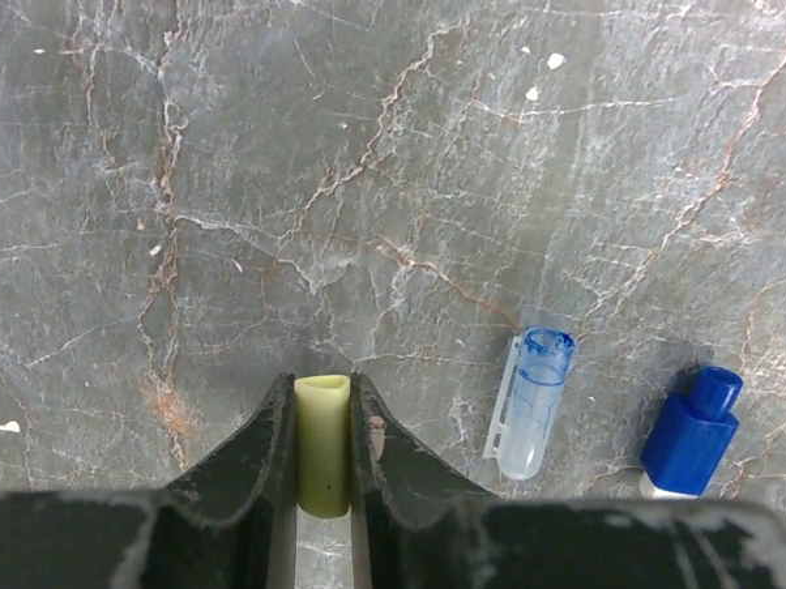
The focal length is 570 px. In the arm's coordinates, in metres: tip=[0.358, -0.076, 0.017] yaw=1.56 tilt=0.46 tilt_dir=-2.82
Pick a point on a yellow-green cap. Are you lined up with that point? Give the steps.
Yellow-green cap: pixel (323, 449)
Spot straight below the gripper: (329, 372)
Error right in the image ≈ 0.005 m
Error up in the image ≈ 0.004 m
Image right, in the arm's axes = (cos(yaw), sin(yaw)) = (cos(1.56), sin(1.56)) = (0.011, 1.000)
Image up, in the arm's axes = (-sin(yaw), cos(yaw)) = (-1.000, 0.011)
Move = error right × image right + error up × image up = 0.005 × (0.011, 1.000) + 0.004 × (-1.000, 0.011) = (-0.004, 0.005) m
New position = tip + move = (0.358, -0.076) + (-0.004, 0.005) = (0.354, -0.071) m
Distance to move = √((-0.004)² + 0.005²) = 0.006 m
Lined up (within 0.02 m)? 0.006 < 0.02, so yes
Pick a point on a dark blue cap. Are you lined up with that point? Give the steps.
Dark blue cap: pixel (692, 431)
Spot straight below the gripper: (329, 372)
Error right in the image ≈ 0.092 m
Error up in the image ≈ -0.004 m
Image right, in the arm's axes = (cos(yaw), sin(yaw)) = (cos(1.56), sin(1.56)) = (0.011, 1.000)
Image up, in the arm's axes = (-sin(yaw), cos(yaw)) = (-1.000, 0.011)
Move = error right × image right + error up × image up = 0.092 × (0.011, 1.000) + (-0.004) × (-1.000, 0.011) = (0.005, 0.092) m
New position = tip + move = (0.358, -0.076) + (0.005, 0.092) = (0.363, 0.016) m
Distance to move = √(0.005² + 0.092²) = 0.092 m
Lined up (within 0.02 m)? 0.092 ≥ 0.02, so no
